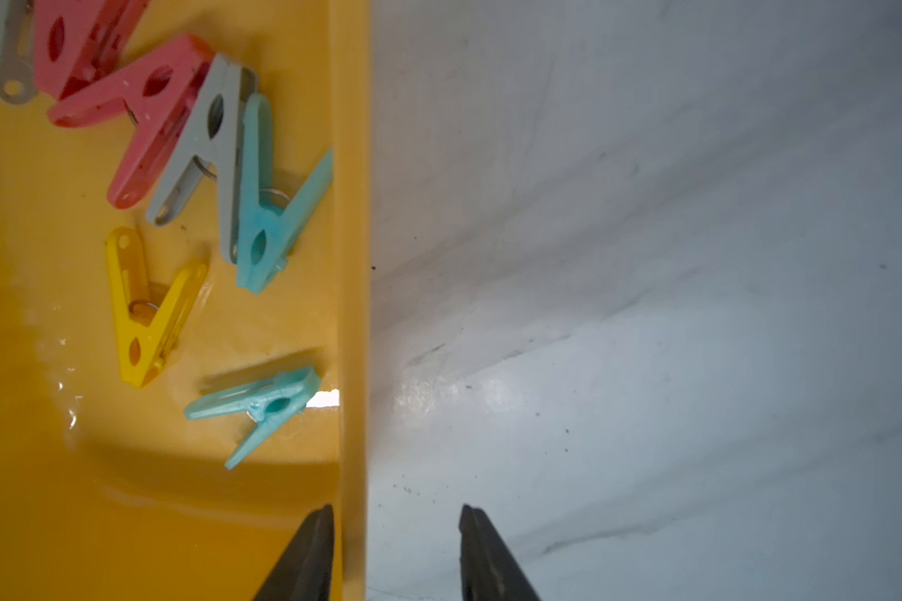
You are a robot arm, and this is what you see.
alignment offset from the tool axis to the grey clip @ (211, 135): left by 56 mm; up by 86 mm
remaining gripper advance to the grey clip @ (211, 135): 54 mm
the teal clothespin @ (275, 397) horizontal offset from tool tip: left by 48 mm
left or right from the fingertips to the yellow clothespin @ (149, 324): left
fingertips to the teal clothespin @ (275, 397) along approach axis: 48 mm
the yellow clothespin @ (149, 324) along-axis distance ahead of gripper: 54 mm
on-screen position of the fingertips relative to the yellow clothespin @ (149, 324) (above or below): below
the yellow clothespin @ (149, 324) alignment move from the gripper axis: left by 91 mm; up by 29 mm
